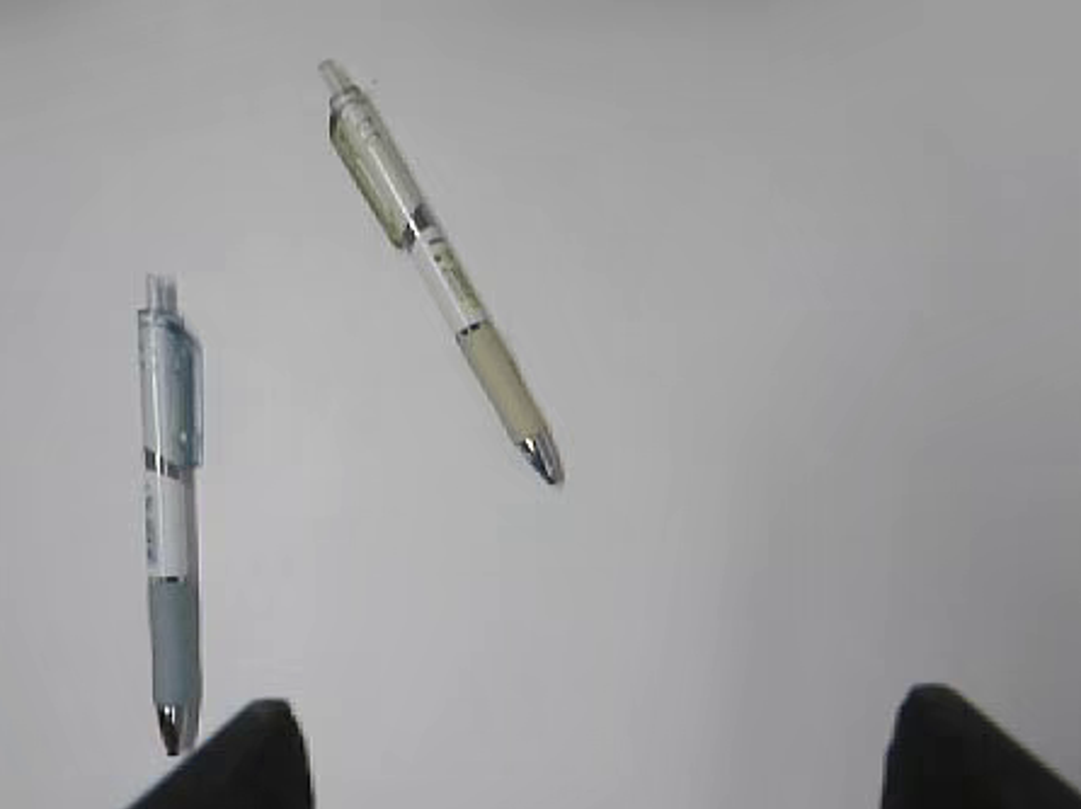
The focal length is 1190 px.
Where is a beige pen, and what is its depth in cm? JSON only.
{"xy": [357, 132], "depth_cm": 36.0}
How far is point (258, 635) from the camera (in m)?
0.367
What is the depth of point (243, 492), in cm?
36.7
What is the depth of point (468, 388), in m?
0.369
